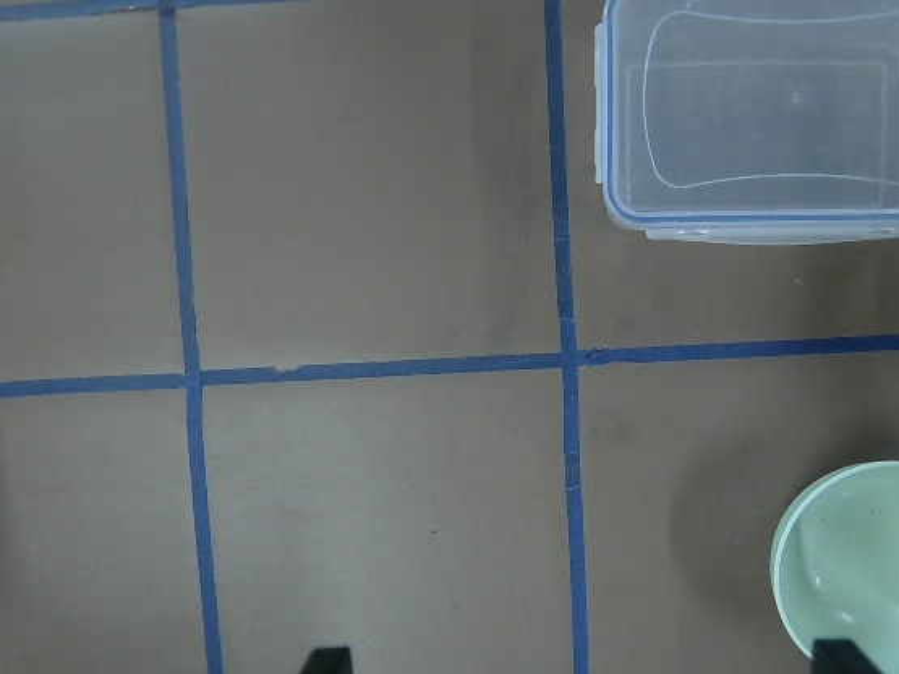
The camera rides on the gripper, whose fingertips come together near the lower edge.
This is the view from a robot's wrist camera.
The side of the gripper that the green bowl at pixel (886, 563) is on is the right.
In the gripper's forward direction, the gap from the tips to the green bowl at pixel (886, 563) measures 322 millimetres.
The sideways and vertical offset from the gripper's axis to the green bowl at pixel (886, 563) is 222 millimetres to the right and 87 millimetres down.
